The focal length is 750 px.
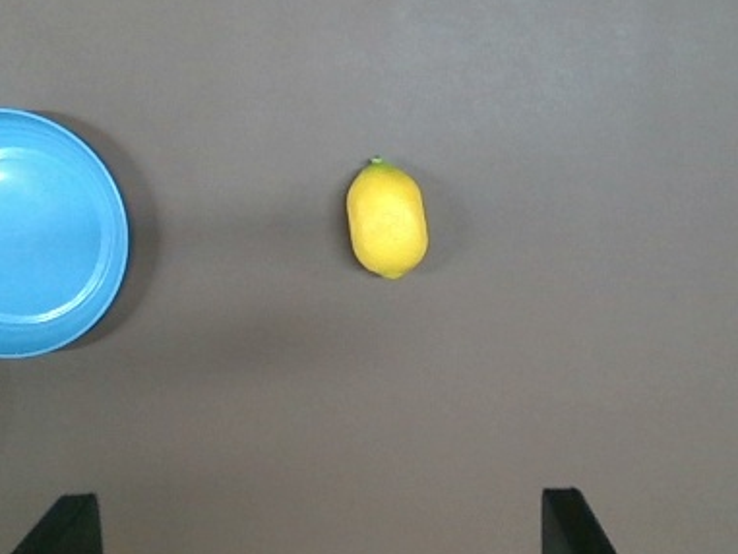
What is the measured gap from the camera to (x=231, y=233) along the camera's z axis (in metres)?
0.610

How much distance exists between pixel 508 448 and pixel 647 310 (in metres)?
0.164

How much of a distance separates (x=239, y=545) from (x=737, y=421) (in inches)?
17.27

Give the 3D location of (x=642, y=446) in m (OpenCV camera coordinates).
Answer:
(0.232, 0.144, 0.645)

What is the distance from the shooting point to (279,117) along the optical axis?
592mm

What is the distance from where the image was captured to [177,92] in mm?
588

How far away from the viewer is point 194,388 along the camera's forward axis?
63.5 centimetres

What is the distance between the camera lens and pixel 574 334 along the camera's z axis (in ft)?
2.054

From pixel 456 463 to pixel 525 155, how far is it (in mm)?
266

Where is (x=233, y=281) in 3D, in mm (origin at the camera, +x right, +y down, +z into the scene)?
(-111, 3, 618)

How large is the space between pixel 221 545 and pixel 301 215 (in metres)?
0.295

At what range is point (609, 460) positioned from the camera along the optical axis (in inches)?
25.48

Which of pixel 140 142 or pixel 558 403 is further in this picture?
pixel 558 403

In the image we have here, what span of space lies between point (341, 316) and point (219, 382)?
11.7cm

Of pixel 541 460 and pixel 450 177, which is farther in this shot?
pixel 541 460

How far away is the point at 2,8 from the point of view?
22.67 inches

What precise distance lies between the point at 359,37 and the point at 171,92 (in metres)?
0.155

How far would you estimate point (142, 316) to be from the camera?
623mm

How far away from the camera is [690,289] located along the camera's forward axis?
0.619m

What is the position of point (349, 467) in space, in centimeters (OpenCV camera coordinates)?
(-1.6, 16.1, 64.8)
